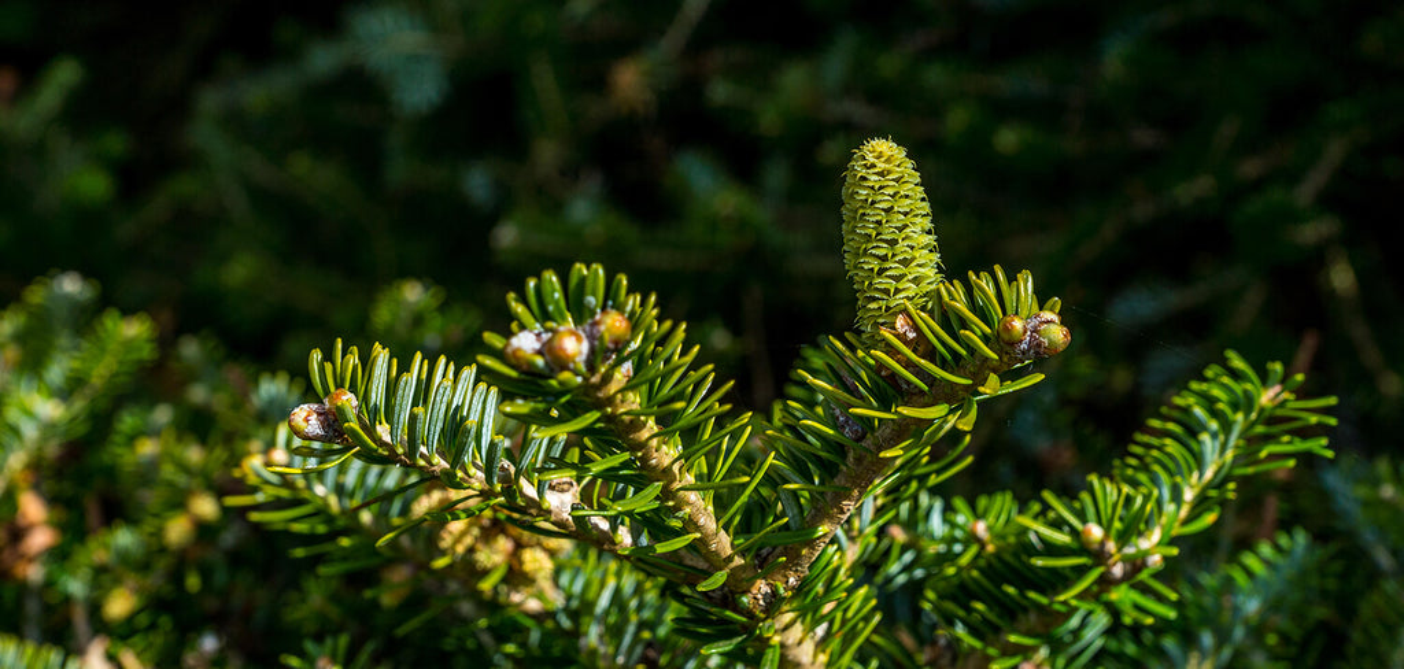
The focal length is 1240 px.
- Say whether the young fir cone seen at (887, 235) sits closer to the lens than point (768, 513) does. Reply YES or NO.
- YES.
- I'd like to know which is nearer the camera: point (1230, 429) or point (649, 342).
- Point (649, 342).
- How distant is the young fir cone seen at (887, 235) from point (768, 513)? In inches, please.
- 3.8 inches.
- What distance is there between point (1230, 429) and point (649, 342)? In inches, please.
- 8.8 inches.
- What distance separates point (1027, 554) from the camera? In inches, please.
- 15.8 inches.
